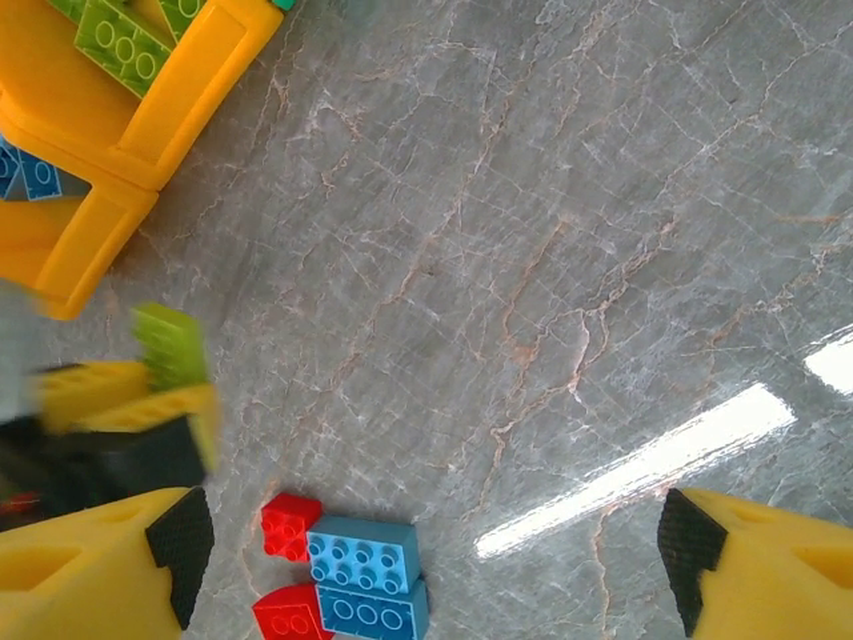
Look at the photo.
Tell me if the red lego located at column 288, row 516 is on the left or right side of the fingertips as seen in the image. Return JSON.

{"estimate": "left"}

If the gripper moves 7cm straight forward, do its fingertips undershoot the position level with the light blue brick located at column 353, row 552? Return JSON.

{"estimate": true}

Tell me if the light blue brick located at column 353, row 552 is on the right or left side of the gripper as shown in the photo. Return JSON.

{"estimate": "left"}

